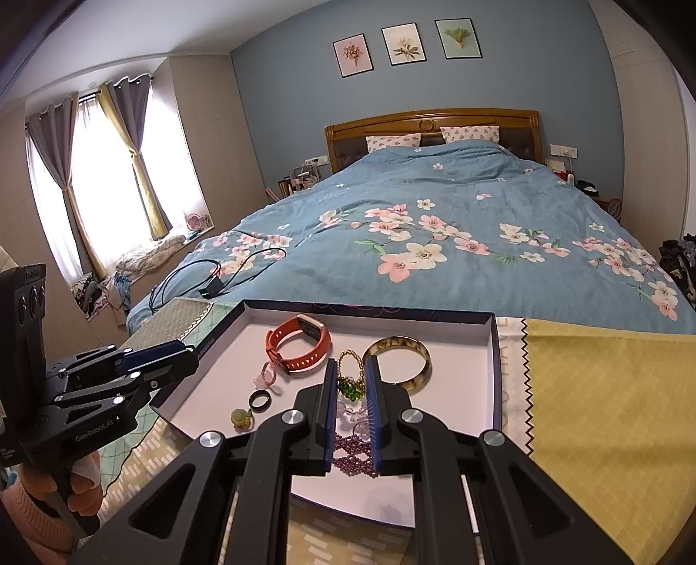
Q: i need the depth for the surface at (341, 107)
A: 190.2 centimeters
Q: Which has the larger depth value, the surface at (491, 352) or the surface at (486, 135)?
A: the surface at (486, 135)
Q: Which is more close to camera, the surface at (197, 292) or the surface at (334, 469)?
A: the surface at (334, 469)
Q: What's the camera's distance to the surface at (280, 456)?
A: 6.1 centimeters
Q: Let me know the depth of the surface at (477, 241).
A: 58.1 centimeters
Q: Give me the direct distance from the surface at (341, 107) to the surface at (280, 456).
A: 254.0 centimeters
